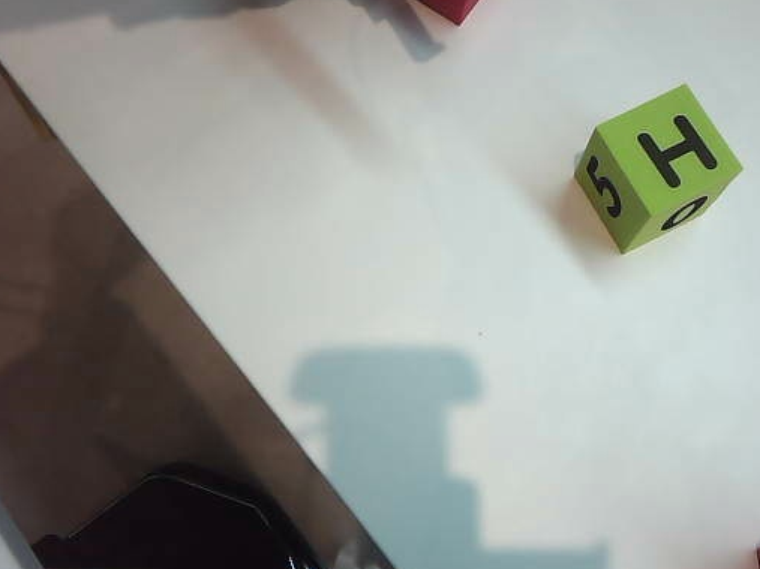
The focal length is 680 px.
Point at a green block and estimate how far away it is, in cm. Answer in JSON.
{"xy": [654, 166], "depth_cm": 31.6}
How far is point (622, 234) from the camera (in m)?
0.347
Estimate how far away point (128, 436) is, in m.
1.082
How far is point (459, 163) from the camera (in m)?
0.371
